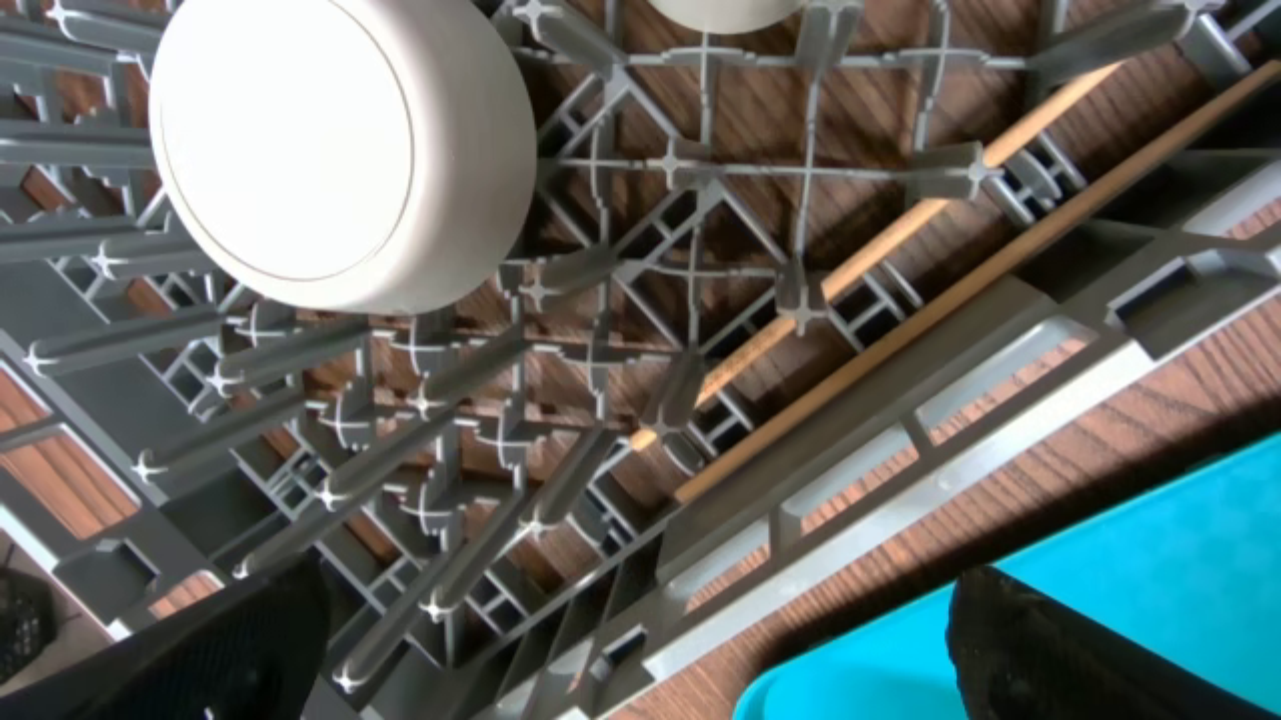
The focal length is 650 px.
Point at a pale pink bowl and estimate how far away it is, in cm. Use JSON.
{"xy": [329, 139], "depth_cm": 17.9}
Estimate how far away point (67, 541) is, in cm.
23.9
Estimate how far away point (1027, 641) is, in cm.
7.7
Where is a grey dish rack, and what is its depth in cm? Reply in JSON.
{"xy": [501, 401], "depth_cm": 29.1}
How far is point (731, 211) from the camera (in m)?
0.249
